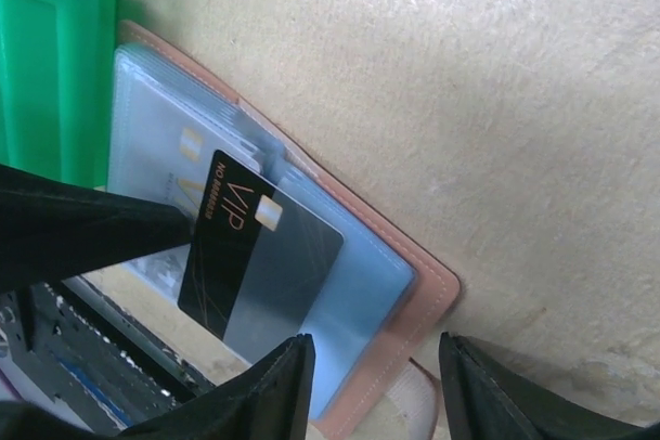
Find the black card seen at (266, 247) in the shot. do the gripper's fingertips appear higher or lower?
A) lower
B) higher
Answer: A
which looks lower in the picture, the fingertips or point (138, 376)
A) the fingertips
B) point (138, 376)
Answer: B
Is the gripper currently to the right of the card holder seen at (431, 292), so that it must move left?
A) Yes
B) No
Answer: B
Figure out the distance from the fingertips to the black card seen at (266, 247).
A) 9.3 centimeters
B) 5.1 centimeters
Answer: B
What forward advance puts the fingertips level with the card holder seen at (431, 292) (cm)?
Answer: 1.0 centimeters
